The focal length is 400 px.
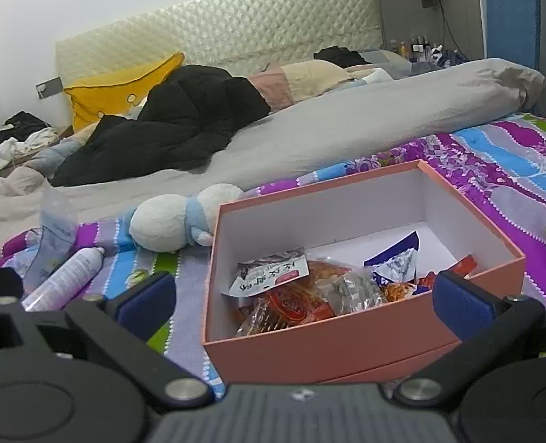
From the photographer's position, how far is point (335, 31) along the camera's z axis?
2.010 meters

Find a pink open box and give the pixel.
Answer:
(487,234)

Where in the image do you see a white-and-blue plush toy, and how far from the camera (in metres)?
(174, 223), 0.712 metres

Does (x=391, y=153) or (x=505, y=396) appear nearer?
(x=505, y=396)

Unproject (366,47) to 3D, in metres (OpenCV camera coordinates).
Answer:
(0.524, -0.980, 2.075)

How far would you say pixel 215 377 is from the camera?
483 millimetres

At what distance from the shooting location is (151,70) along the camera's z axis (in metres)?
1.868

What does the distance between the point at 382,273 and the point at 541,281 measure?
0.220m

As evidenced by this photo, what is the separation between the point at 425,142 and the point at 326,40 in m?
1.391

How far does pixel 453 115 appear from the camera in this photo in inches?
37.06

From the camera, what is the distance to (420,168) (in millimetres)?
613

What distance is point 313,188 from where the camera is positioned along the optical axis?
63.4 cm

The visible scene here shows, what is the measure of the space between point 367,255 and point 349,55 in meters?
1.238

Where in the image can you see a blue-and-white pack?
(395, 263)

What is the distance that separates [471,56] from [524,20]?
0.492m

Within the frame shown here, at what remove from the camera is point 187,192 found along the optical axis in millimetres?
892

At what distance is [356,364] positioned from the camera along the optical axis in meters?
0.390

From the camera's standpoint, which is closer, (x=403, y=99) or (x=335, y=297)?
(x=335, y=297)

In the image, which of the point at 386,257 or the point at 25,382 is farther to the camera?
the point at 386,257

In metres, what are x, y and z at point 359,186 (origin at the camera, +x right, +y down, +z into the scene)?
(0.139, -0.056, 0.634)

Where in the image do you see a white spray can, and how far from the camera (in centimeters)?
(69, 277), 69.0 centimeters
